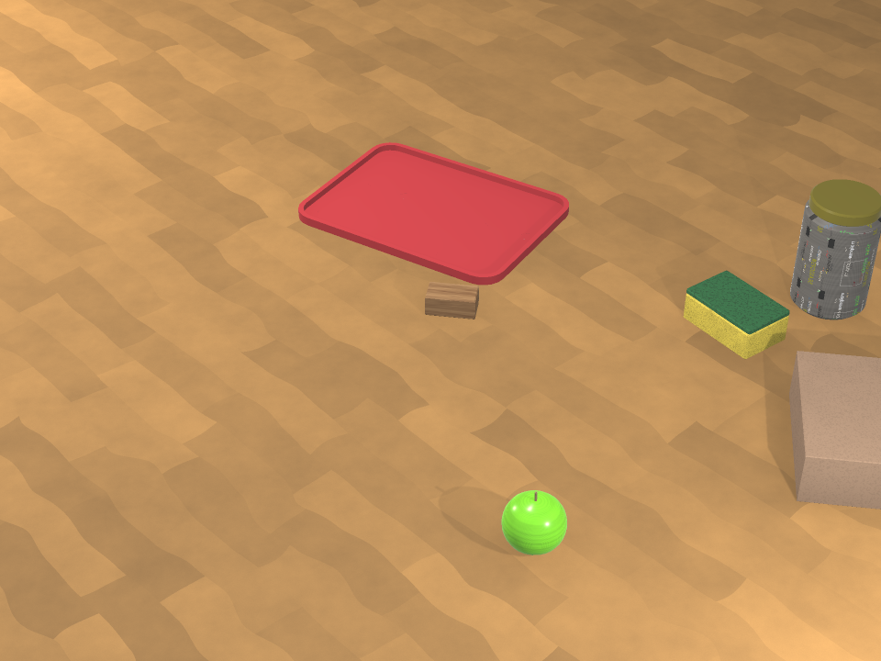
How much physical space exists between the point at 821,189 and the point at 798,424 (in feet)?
1.01

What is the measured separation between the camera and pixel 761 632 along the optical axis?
1.36 metres

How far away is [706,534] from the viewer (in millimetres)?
1463

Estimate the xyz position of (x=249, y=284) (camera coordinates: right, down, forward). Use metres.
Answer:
(-0.224, -0.054, 1.792)

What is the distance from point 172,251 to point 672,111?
73.8cm

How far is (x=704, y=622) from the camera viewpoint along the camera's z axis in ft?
4.50

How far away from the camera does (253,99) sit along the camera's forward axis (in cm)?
215.4

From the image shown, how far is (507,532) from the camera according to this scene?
141.9 centimetres

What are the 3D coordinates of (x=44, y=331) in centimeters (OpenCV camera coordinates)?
(-44.3, 0.2, 171.5)

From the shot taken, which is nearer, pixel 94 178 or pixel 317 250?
pixel 317 250

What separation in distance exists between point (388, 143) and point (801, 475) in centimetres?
79.5

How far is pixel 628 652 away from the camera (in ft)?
4.41

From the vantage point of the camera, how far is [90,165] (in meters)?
2.01

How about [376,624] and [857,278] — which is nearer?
[376,624]

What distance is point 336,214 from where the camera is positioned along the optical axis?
190.9 cm

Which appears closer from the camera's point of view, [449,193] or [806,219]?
[806,219]

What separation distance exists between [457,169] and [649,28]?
52.5 cm
